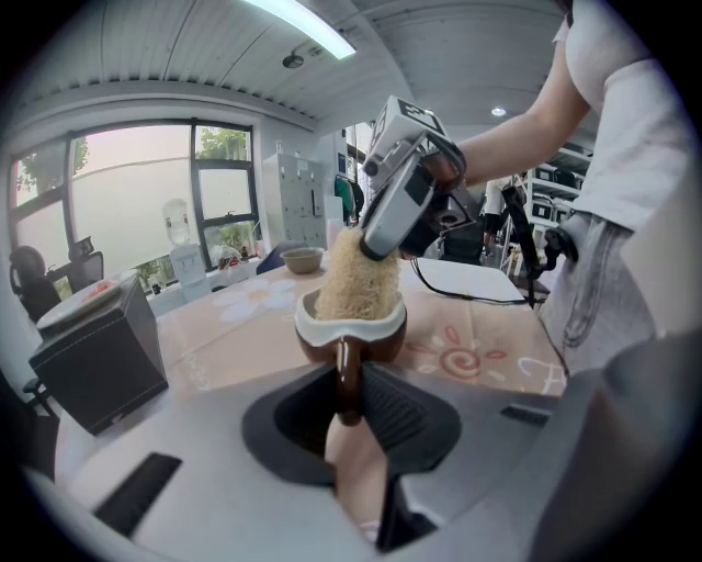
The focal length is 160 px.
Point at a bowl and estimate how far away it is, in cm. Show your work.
Pixel: (301, 260)
Edges: (284, 261), (320, 261)
Size in the image = 320 - 284 = 36 px
True size: about 8.8 cm
Distance = focal length * true size / size in the image = 160 * 8.8 / 36 = 39.1 cm
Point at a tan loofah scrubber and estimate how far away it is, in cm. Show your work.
Pixel: (359, 290)
Edges: (327, 274), (398, 274)
Size in the image = 398 - 327 = 71 px
True size: about 5.2 cm
Distance = focal length * true size / size in the image = 160 * 5.2 / 71 = 11.7 cm
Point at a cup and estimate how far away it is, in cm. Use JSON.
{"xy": [349, 343], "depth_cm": 11.2}
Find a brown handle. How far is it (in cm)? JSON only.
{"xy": [349, 411], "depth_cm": 9.0}
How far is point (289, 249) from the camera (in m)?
0.788
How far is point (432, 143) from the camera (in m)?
0.116
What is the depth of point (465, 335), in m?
0.174
